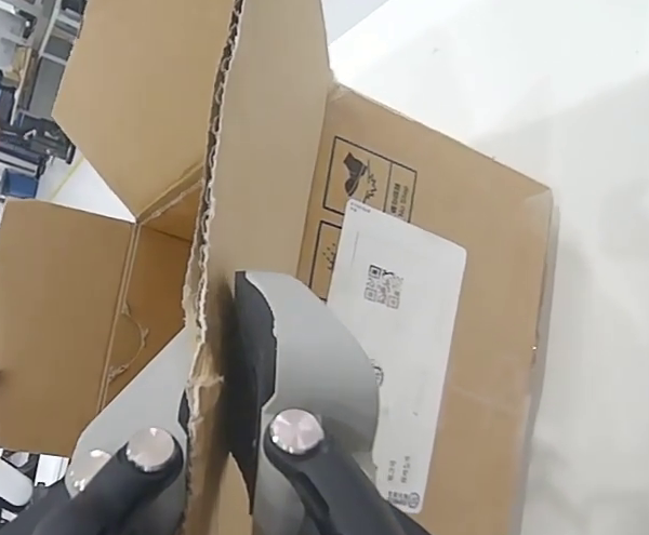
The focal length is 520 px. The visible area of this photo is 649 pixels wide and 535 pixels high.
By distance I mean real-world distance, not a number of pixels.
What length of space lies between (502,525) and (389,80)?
37.8cm

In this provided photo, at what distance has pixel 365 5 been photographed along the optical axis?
5.751ft

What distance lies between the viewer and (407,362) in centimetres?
23.0

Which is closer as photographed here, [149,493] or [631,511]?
[149,493]

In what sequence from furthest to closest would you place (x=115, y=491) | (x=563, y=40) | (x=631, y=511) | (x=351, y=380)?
(x=563, y=40), (x=631, y=511), (x=351, y=380), (x=115, y=491)

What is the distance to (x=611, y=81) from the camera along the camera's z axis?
1.076 ft

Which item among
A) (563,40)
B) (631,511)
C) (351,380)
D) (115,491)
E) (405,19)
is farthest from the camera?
(405,19)

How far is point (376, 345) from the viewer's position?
0.221 meters

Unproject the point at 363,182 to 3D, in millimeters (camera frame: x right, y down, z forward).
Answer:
(15, -35, 228)

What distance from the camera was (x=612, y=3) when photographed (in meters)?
0.340

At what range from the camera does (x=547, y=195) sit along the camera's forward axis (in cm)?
30.4

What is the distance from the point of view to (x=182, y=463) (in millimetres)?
81

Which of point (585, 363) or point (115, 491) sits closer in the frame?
point (115, 491)

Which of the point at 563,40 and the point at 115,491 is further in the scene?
the point at 563,40

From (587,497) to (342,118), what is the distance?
0.728 feet

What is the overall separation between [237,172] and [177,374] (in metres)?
0.056

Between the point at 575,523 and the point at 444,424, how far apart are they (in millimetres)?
101

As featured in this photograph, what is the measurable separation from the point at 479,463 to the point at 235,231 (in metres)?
0.182

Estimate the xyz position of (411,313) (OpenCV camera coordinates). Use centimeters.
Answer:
(3.6, 2.1, 23.5)

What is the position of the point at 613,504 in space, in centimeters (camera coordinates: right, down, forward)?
(14.0, 11.5, 26.0)

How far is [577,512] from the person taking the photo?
0.271 m

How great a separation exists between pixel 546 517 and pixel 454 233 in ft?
0.529

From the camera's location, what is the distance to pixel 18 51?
185.20 inches
